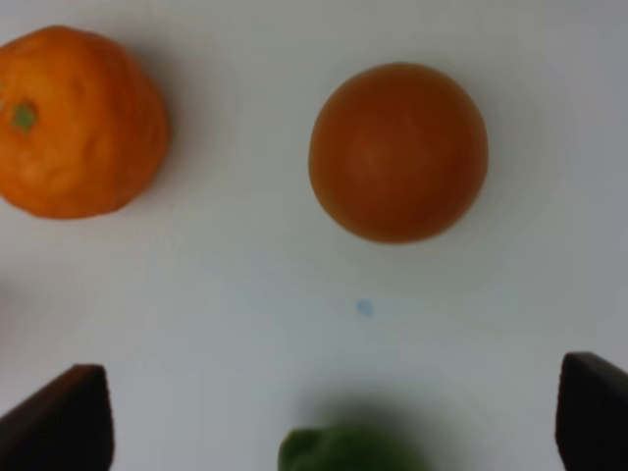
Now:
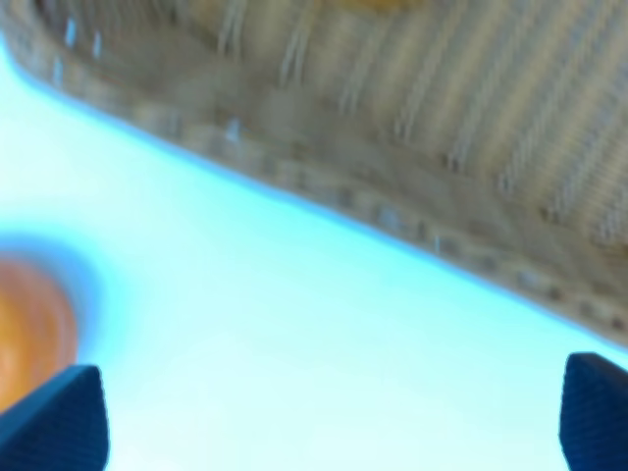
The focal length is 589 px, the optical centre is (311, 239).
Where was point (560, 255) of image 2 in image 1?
out of view
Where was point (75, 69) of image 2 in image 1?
out of view
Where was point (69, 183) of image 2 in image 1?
out of view
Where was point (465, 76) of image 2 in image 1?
out of view
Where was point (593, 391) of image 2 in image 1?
on the gripper
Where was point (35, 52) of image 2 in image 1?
out of view
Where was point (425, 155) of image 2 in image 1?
out of view
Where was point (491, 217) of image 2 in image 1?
out of view
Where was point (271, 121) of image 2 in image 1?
out of view
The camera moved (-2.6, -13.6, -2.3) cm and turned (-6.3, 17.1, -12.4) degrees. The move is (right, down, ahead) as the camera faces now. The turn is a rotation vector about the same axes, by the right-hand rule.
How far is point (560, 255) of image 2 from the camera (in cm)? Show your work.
In image 1: out of view, so can't triangulate
Depth ≈ 21.1 cm
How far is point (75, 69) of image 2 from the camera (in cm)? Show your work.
In image 1: out of view, so can't triangulate
Depth ≈ 15.2 cm
